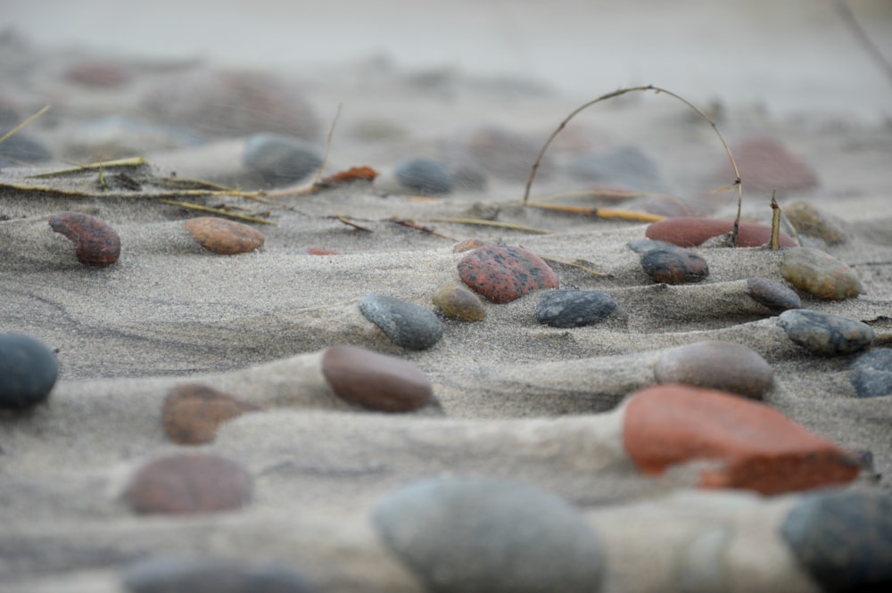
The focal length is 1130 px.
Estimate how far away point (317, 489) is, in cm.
32.0
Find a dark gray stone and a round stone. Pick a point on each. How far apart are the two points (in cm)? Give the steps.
Dark gray stone: at (825, 332), depth ≈ 43.6 cm
Round stone: at (188, 485), depth ≈ 30.9 cm
Gap in the image plane ≈ 21.9 cm
Depth gap = 43.6 - 30.9 = 12.7 cm
Distance = √(gap in the image plane² + depth gap²) = √(21.9² + 12.7²) = 25.3 cm
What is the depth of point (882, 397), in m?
0.399
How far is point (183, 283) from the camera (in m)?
0.491
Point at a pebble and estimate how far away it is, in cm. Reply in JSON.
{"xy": [730, 440], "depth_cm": 31.7}
